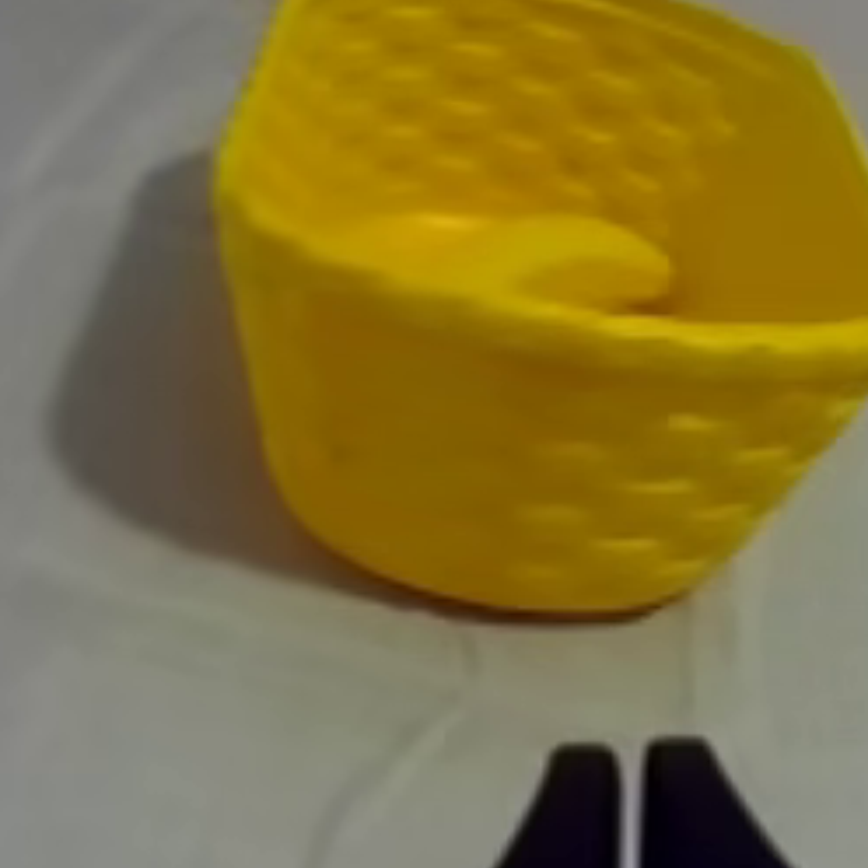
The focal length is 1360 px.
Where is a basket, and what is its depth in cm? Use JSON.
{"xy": [533, 446], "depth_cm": 33.0}
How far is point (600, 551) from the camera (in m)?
0.367
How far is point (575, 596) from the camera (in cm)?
38.0
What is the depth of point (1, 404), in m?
0.404
